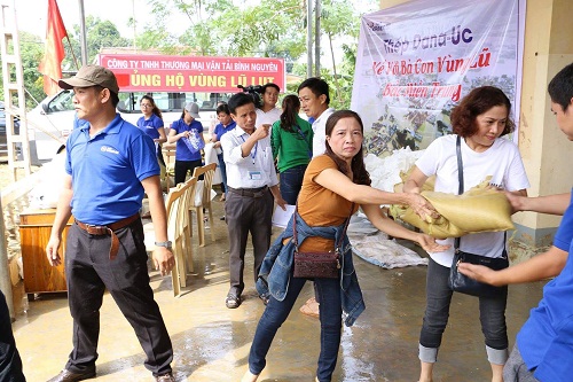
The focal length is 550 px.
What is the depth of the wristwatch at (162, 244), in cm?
274.0
